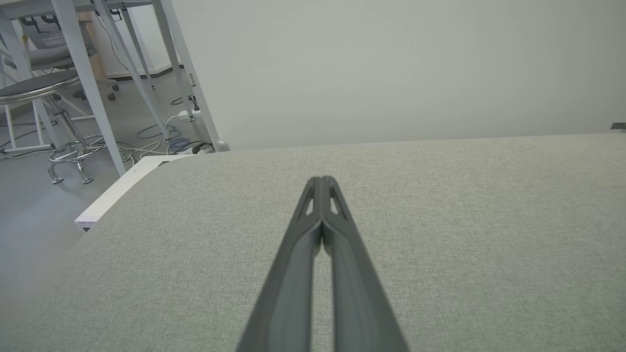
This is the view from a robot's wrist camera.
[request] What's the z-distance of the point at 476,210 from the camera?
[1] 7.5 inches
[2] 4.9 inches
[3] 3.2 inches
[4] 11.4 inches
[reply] [4] 11.4 inches
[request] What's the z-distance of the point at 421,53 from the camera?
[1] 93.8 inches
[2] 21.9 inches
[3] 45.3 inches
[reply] [2] 21.9 inches
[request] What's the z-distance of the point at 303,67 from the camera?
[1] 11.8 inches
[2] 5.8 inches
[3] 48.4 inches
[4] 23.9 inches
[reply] [4] 23.9 inches
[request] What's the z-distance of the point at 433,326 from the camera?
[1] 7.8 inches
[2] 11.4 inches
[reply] [1] 7.8 inches
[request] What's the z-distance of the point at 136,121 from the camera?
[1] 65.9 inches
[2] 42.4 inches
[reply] [1] 65.9 inches
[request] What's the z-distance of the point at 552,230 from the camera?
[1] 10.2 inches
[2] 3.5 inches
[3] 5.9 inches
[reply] [1] 10.2 inches
